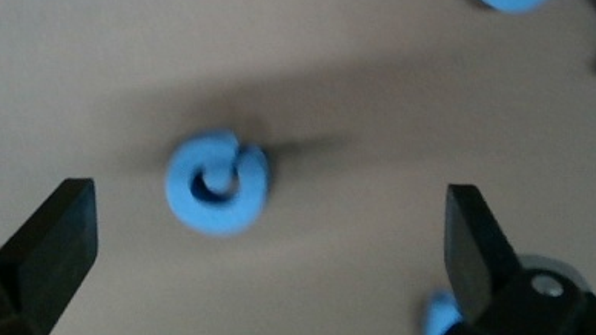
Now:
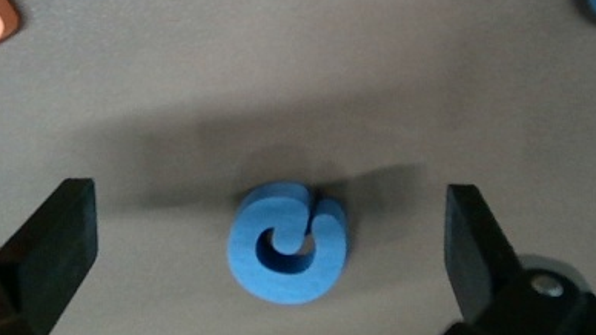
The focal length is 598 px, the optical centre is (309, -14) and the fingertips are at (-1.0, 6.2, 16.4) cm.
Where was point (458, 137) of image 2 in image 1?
[364, 99]
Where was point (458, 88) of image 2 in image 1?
[364, 57]
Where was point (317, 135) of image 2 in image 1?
[246, 92]
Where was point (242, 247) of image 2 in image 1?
[179, 184]
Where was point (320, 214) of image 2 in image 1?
[244, 156]
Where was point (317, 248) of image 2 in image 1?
[241, 186]
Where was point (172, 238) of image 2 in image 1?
[120, 176]
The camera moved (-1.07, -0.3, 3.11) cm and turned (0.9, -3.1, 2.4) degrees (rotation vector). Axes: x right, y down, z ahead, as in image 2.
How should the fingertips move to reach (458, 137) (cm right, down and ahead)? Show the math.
Match in image 1: (364, 99)
Lens distortion: small
Corrected for the turn = (364, 99) rotated by (-0.9, 3.1, -2.4) degrees = (402, 106)
Disparity in x = 402 - 458 = -56 px
Pixels from centre = 402 - 309 = 93 px
Depth = (focal length * move right - pixels from centre * move ahead) / disparity = (598 * (-1.07) - 93 * 3.11) / (-56) = (-639.86 - 289.23) / (-56) = -929.09 / (-56) = 16.6 cm
Right of the camera = (x - centre x) * depth / focal length = (458 - 309) * 16.6 / 598 = 4.1 cm
Down from the camera = (y - centre y) * depth / focal length = (137 - (-14)) * 16.6 / 598 = 4.2 cm
Offset = (right, down, depth) - fingertips = (4.1, 4.2, 16.6) - (-1.0, 6.2, 16.4) = (5.1, -2.0, 0.2) cm
Between the fingers? no
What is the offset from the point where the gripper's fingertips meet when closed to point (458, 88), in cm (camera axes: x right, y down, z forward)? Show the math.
Match in image 1: (364, 57)
Lens distortion: small
Corrected for the turn = (364, 57) rotated by (-0.9, 3.1, -2.4) degrees = (400, 64)
Disparity in x = 400 - 458 = -58 px
Pixels from centre = 400 - 309 = 91 px
Depth = (focal length * move right - pixels from centre * move ahead) / disparity = (598 * (-1.07) - 91 * 3.11) / (-58) = (-639.86 - 283.01) / (-58) = -922.87 / (-58) = 15.9 cm
Right of the camera = (x - centre x) * depth / focal length = (458 - 309) * 15.9 / 598 = 4.0 cm
Down from the camera = (y - centre y) * depth / focal length = (88 - (-14)) * 15.9 / 598 = 2.7 cm
Offset = (right, down, depth) - fingertips = (4.0, 2.7, 15.9) - (-1.0, 6.2, 16.4) = (5.0, -3.5, -0.5) cm
Between the fingers? no
